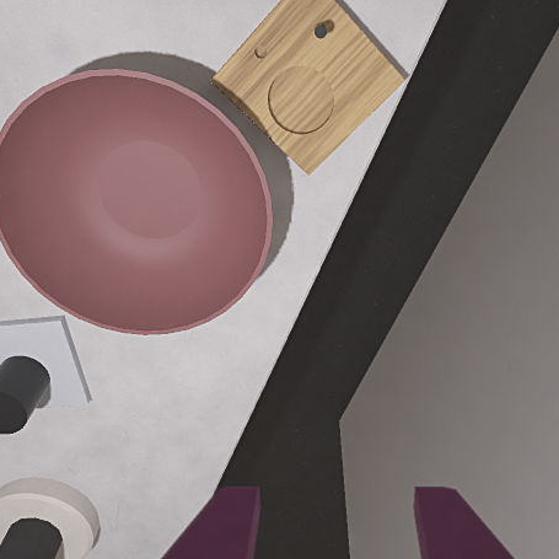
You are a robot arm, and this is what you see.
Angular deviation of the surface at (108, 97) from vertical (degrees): 41°
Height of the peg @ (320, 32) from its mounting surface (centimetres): 2 cm
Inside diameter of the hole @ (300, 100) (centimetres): 4 cm
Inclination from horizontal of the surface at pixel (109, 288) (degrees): 52°
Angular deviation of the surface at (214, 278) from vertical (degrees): 37°
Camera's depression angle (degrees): 64°
